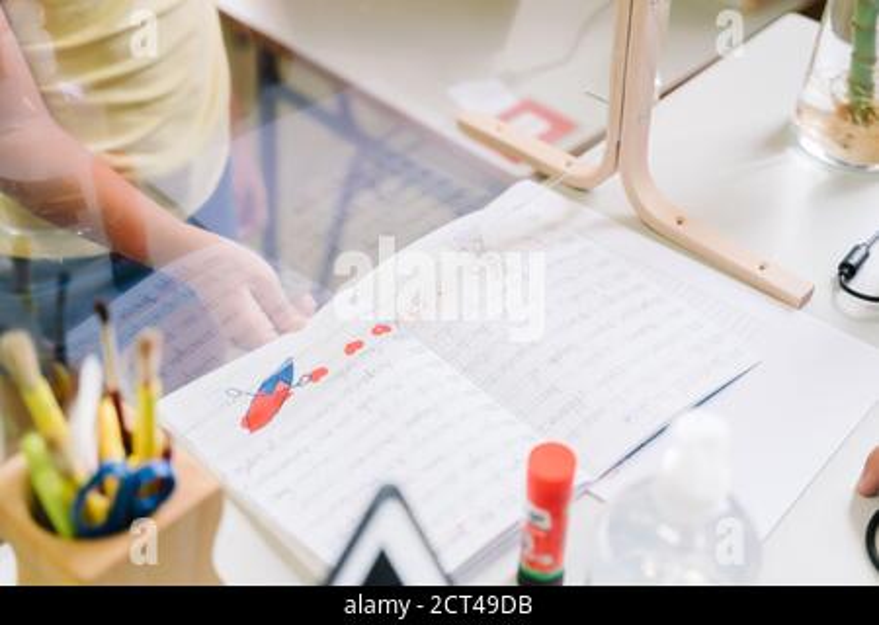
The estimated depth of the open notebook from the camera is 1.18 metres.
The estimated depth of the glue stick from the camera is 1.00 metres.
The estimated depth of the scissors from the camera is 0.91 metres.
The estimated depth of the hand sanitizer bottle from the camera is 0.95 metres.
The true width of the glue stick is 0.02 metres.
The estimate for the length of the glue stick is 0.08 metres.
